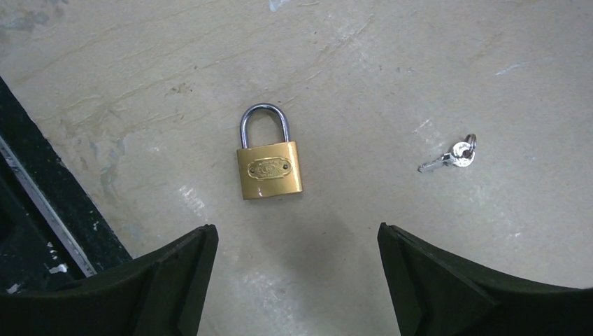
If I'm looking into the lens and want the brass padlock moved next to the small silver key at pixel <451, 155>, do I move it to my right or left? left
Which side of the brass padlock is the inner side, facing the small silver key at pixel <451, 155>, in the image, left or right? right
